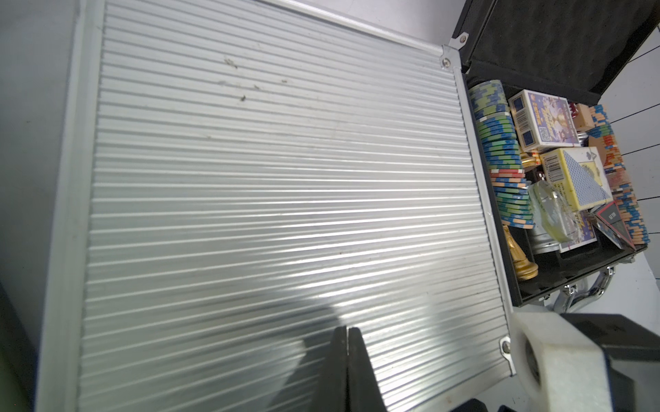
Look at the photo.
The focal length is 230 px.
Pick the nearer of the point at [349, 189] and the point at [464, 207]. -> point at [349, 189]
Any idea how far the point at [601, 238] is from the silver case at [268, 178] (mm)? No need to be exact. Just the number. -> 377
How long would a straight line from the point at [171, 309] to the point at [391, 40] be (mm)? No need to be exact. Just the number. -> 182
